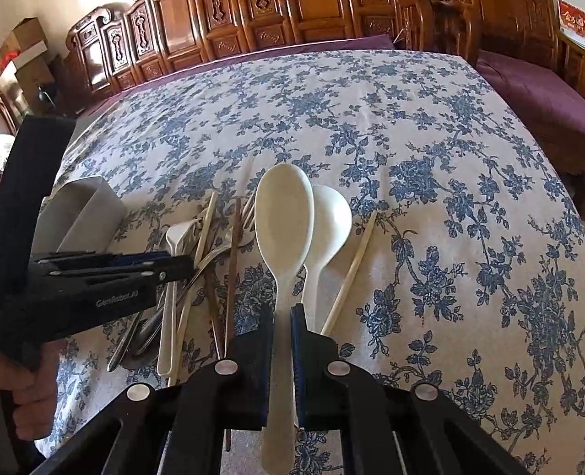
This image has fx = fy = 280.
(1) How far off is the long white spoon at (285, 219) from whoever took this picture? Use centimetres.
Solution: 14.7 cm.
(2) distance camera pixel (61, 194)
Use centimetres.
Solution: 29.1 cm.
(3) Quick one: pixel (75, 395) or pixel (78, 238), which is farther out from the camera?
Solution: Pixel (78, 238).
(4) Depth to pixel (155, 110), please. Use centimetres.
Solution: 52.0 cm.
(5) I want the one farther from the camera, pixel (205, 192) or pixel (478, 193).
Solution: Pixel (205, 192).
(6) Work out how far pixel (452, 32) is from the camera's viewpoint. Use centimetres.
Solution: 57.0 cm.
